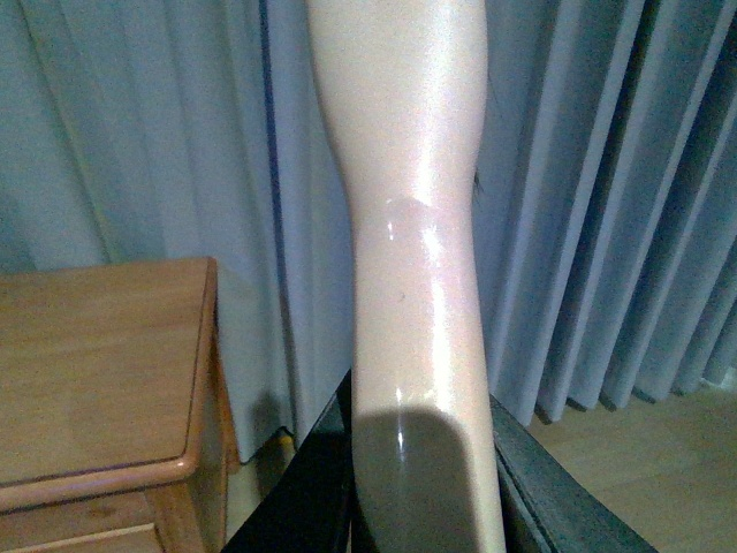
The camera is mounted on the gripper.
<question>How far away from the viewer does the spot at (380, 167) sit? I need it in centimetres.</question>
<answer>8.4 centimetres</answer>
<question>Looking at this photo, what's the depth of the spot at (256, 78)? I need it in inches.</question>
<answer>25.5 inches</answer>
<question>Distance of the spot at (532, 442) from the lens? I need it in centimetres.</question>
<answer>7.5 centimetres</answer>
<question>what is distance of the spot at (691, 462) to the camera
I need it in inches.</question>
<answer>40.6 inches</answer>
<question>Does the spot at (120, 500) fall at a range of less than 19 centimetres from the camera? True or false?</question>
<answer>false</answer>
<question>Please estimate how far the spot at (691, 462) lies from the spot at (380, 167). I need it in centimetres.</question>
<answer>127.2 centimetres</answer>
